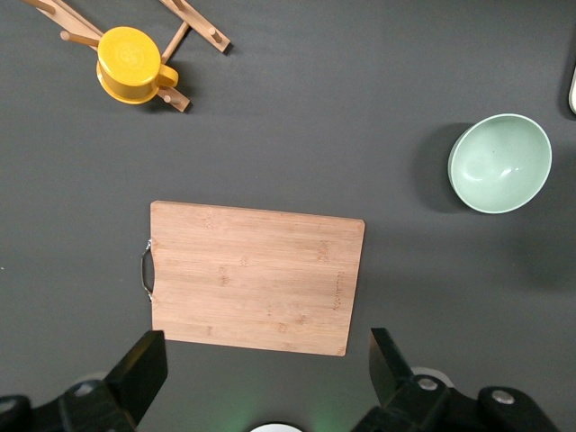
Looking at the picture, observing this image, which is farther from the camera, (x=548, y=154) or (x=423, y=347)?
(x=423, y=347)

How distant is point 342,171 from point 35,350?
2.049ft

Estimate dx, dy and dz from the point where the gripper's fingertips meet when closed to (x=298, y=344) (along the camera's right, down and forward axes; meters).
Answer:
(0.023, 0.150, 0.429)

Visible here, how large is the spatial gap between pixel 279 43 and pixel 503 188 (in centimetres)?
38.7

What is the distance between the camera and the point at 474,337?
1.957ft

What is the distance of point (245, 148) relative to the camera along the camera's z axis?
527 millimetres

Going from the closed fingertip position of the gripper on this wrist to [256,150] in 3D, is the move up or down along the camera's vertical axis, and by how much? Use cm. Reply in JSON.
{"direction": "up", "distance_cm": 16.7}

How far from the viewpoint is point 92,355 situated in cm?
62.0

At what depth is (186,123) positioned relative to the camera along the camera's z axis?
20.44 inches

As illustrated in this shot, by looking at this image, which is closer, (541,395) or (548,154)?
(548,154)

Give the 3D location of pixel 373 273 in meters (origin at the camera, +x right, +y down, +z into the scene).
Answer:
(0.136, 0.087, 0.571)

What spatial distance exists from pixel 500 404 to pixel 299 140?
18.24 inches

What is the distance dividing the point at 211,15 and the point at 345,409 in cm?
68.4

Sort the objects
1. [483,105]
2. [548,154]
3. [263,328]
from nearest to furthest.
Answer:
[548,154] → [483,105] → [263,328]

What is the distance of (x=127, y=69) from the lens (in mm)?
401

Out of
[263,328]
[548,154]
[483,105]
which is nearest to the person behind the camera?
[548,154]

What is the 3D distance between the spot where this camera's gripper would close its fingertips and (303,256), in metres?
0.390

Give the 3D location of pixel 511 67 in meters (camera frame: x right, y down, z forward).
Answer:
(0.314, -0.217, 0.491)

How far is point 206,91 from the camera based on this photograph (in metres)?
0.508

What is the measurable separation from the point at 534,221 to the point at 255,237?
44.0cm

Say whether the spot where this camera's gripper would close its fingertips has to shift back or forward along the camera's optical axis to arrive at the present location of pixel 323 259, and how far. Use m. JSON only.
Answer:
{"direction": "forward", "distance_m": 0.389}

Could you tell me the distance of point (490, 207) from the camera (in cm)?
50.0

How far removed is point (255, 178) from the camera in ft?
1.763

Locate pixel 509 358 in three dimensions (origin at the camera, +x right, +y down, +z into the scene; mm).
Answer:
(384, 243, 605)

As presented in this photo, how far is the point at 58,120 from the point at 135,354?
0.530 m

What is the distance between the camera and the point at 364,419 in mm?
83

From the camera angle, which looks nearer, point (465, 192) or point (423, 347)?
point (465, 192)
